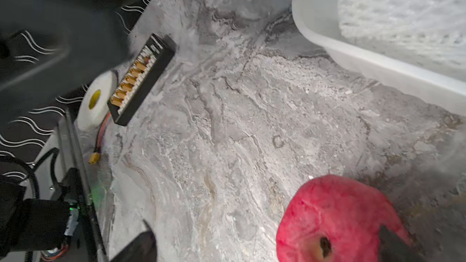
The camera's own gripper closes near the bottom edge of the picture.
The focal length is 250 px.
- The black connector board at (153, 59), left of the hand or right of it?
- Left
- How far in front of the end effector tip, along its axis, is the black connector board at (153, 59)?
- 12.5 inches
